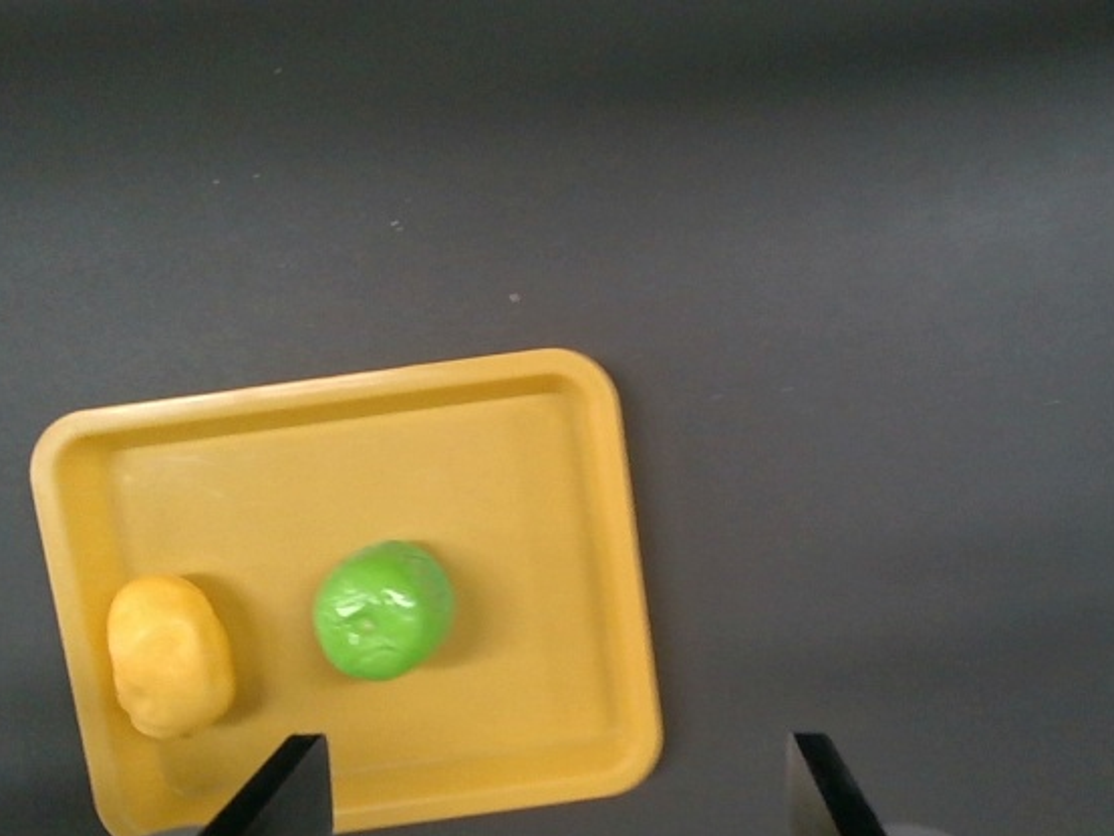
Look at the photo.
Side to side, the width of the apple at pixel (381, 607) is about 7.8 centimeters.
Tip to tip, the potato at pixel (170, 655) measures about 8.6 centimeters.
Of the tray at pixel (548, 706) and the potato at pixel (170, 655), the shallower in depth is the potato.
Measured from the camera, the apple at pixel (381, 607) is 40.4 centimeters away.
